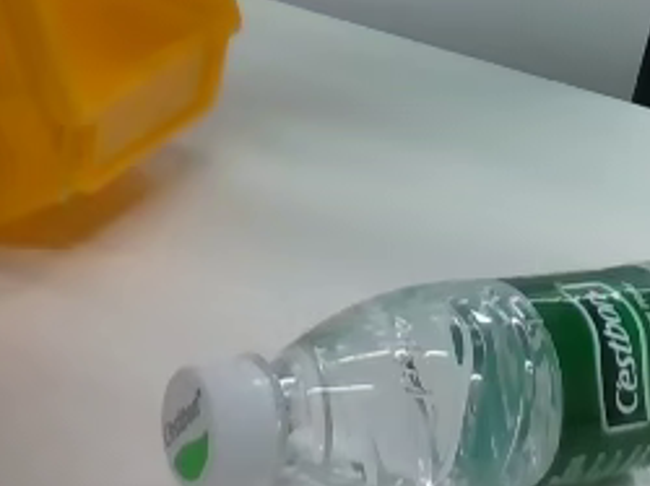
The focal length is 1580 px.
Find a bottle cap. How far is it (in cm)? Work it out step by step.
Position in the image: (222, 409)
Endpoints: (166, 439), (281, 418)
Size in pixels = sqrt((281 - 166)^2 + (439 - 418)^2) = 117 px
True size: about 3.0 cm
Depth = focal length * true size / size in pixels = 1580 * 3.0 / 117 = 40.5 cm
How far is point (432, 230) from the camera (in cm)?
61.8
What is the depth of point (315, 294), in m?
0.542
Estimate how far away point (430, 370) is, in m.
0.410
